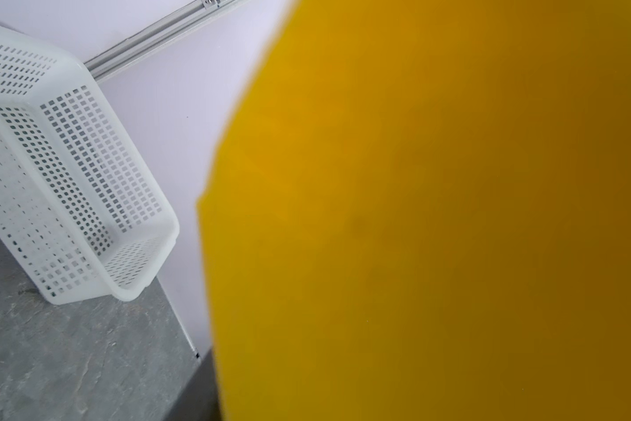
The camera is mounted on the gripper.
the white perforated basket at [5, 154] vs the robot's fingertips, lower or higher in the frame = Higher.
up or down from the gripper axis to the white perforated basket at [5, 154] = Down.
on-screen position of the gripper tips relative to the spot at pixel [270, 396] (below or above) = Above.
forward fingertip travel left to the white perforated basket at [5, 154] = 233 millimetres.
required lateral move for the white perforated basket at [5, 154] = Left.
